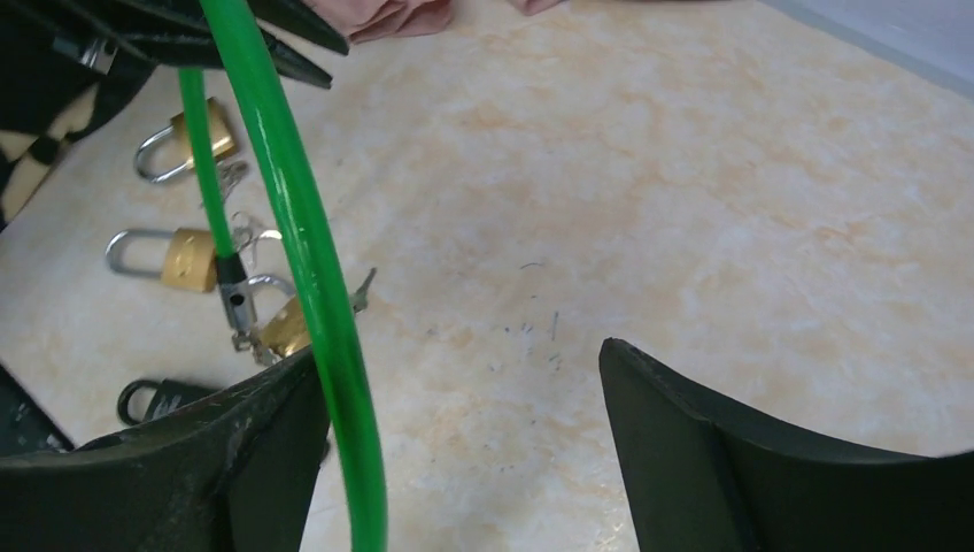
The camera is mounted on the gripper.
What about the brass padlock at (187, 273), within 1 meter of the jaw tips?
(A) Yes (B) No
A
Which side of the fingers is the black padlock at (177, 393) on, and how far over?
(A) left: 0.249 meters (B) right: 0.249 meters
A
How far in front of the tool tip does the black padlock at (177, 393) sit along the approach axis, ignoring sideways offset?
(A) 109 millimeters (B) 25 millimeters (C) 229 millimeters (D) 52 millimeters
A
